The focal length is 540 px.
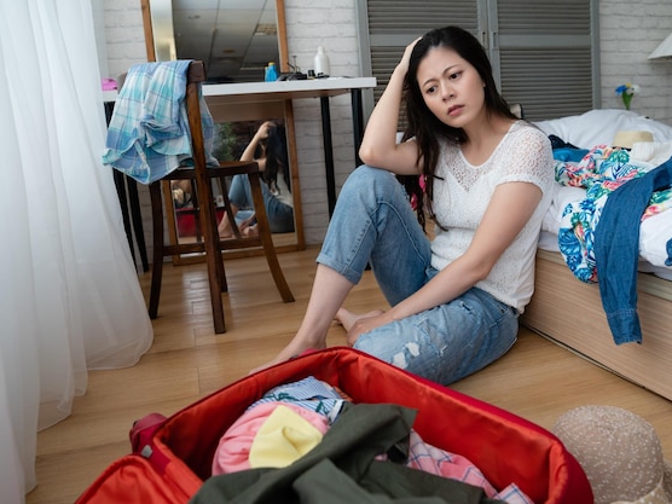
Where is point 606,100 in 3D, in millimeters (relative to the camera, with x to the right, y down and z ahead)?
(1594, -892, 3242)

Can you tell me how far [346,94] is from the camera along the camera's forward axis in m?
2.81

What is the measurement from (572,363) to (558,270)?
213 millimetres

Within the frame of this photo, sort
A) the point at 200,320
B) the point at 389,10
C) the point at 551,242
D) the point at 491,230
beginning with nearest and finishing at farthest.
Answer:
the point at 491,230 < the point at 551,242 < the point at 200,320 < the point at 389,10

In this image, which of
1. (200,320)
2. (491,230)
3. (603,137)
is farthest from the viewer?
(603,137)

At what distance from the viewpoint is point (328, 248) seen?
45.6 inches

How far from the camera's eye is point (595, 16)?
3.09 meters

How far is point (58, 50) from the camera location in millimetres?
1295

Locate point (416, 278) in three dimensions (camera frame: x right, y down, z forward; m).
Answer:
(0.19, 0.06, 1.27)

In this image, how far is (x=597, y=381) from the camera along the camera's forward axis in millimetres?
1149

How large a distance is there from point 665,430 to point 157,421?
0.84 m

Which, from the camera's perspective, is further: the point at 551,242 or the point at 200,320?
the point at 200,320

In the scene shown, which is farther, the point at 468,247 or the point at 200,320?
the point at 200,320

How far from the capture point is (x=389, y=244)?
1.21 metres

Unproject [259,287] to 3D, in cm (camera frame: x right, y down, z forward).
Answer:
(-29, 13, 209)

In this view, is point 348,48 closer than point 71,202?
No

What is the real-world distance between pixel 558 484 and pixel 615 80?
10.8 ft

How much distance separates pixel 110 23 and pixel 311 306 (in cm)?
205

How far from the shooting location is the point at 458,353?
1102 millimetres

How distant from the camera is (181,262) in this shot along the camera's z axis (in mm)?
2641

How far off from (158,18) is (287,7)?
0.62m

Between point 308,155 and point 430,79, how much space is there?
5.73 ft

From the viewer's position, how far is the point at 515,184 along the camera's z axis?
1.05 metres
